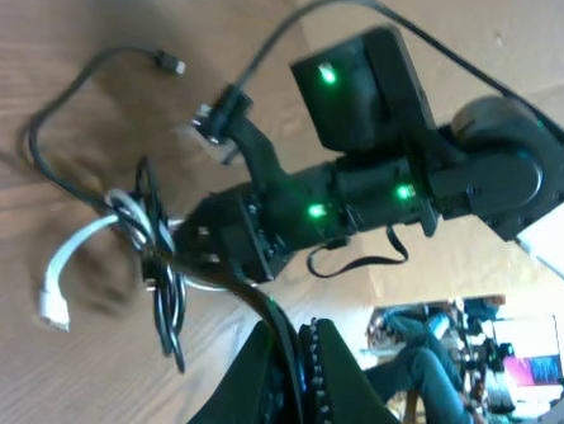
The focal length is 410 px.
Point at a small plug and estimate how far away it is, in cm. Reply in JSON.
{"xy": [53, 302], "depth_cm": 27.9}
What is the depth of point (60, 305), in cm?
28.3
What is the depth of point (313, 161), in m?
0.809
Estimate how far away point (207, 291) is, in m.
0.429
